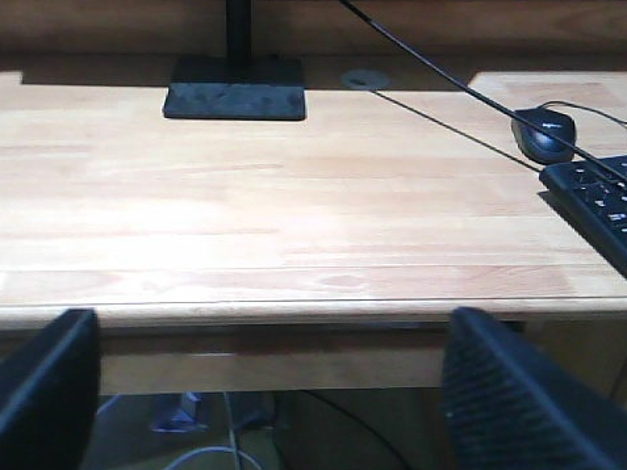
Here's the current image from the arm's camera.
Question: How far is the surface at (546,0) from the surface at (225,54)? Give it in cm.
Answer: I'd say 47.3cm.

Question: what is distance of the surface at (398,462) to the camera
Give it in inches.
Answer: It's about 47.1in away.

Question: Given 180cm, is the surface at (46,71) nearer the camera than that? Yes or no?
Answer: yes

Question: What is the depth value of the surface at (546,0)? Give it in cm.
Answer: Depth: 95.5cm.

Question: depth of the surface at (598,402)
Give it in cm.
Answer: Its depth is about 9.1cm.

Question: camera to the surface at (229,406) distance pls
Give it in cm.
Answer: Its depth is about 127.7cm.

